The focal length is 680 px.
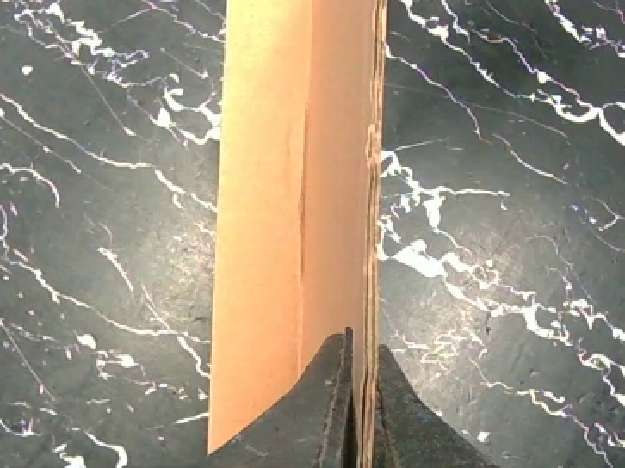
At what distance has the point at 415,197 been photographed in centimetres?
38.8

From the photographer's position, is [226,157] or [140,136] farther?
[140,136]

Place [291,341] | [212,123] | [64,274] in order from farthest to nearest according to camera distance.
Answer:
[212,123] → [64,274] → [291,341]

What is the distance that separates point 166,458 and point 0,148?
7.12 inches

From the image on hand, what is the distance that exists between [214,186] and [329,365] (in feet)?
0.854

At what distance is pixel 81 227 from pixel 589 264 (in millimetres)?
289

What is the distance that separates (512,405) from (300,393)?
0.296m

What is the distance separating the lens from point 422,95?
0.399 m

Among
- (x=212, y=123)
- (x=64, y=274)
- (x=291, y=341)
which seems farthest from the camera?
(x=212, y=123)

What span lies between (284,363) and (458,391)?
17.9 cm

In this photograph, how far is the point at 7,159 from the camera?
36.3cm

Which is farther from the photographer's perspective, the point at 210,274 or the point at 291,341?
the point at 210,274

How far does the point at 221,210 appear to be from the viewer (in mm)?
242

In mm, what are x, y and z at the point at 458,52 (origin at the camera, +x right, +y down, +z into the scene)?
(89, -109, 408)

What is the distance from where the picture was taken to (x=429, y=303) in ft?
1.238

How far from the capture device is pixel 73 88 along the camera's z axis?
1.227 feet

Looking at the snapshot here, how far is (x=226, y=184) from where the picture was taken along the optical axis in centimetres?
24.3

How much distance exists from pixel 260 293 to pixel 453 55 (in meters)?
0.238

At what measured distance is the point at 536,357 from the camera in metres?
0.379

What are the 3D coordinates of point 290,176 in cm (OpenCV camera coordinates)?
(-0.8, -2.0, 24.3)

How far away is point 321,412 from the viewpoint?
0.328 feet

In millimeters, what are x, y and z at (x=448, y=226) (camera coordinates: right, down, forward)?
(79, -4, 387)

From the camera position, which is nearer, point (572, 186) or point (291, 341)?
point (291, 341)
